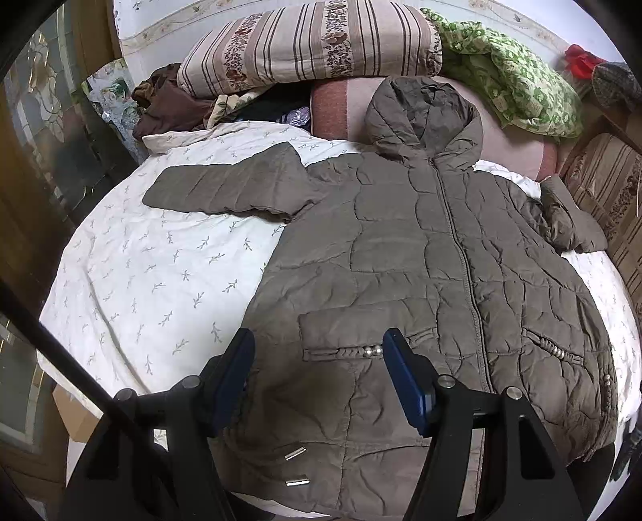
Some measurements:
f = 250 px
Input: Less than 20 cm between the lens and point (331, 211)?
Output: no
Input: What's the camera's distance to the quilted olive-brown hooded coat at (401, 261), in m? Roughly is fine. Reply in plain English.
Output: The quilted olive-brown hooded coat at (401, 261) sits 0.29 m from the camera.
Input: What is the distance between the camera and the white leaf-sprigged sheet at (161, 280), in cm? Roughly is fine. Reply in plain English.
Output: Relative to the camera, the white leaf-sprigged sheet at (161, 280) sits at a depth of 32 cm.
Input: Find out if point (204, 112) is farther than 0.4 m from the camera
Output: yes
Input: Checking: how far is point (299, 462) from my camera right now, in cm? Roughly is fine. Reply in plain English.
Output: Point (299, 462) lies at roughly 16 cm from the camera.
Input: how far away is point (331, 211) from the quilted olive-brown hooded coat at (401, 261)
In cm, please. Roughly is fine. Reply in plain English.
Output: The direct distance between the quilted olive-brown hooded coat at (401, 261) and point (331, 211) works out to 13 cm.
